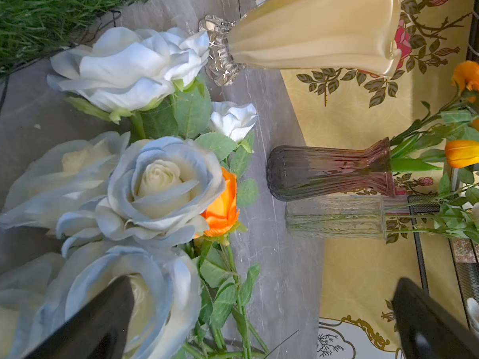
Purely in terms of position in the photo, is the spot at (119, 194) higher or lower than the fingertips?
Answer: higher
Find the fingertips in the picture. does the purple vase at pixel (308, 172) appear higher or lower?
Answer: higher
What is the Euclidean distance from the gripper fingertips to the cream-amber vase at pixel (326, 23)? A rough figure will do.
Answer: 25 cm
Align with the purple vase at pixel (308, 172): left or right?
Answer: right
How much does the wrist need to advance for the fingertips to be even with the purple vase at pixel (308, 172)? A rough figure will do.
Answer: 35 cm
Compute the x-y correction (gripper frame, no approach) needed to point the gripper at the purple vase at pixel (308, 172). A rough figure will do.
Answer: 9 cm right, 18 cm down
